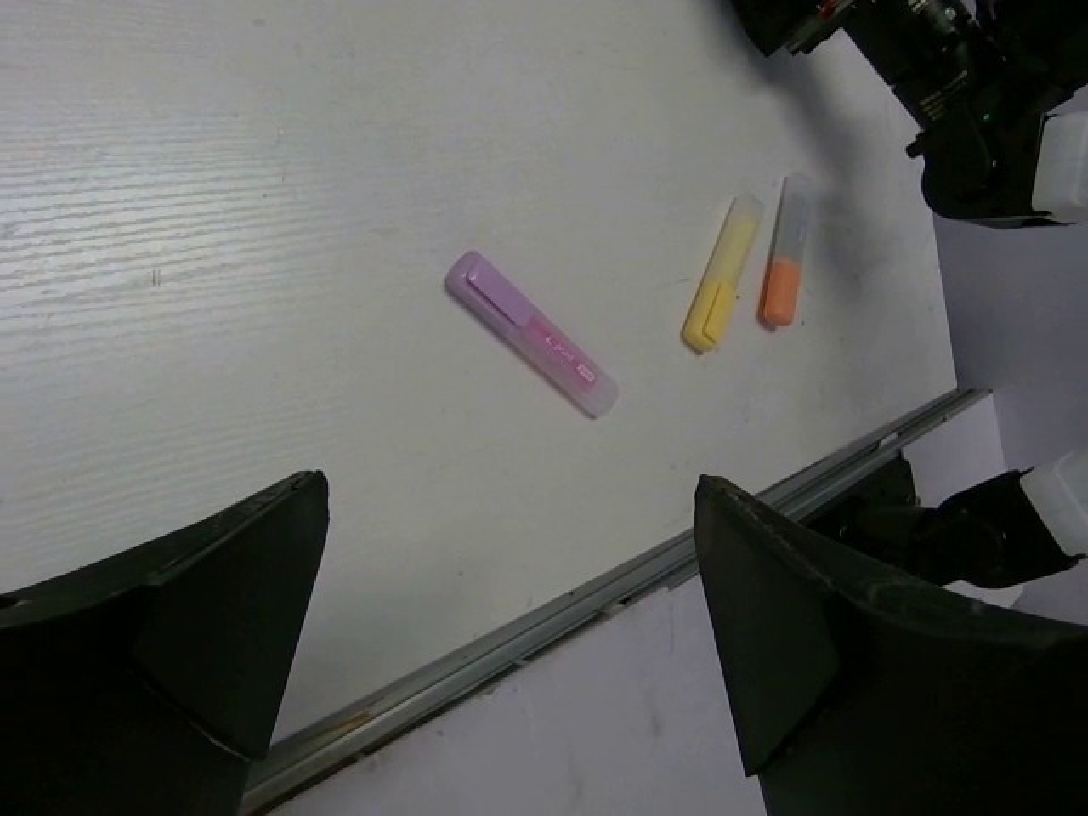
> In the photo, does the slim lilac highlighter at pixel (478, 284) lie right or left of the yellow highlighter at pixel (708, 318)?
Left
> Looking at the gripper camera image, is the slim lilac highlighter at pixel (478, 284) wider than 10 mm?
Yes
